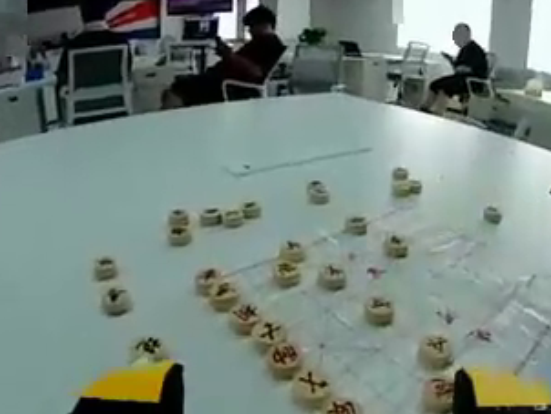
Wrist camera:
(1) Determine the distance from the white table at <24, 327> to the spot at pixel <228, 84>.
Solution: roughly 2392 mm
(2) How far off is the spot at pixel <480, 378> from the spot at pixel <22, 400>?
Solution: roughly 284 mm
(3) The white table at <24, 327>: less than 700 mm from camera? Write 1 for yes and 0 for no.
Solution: 1
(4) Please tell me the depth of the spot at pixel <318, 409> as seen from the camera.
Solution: roughly 222 mm
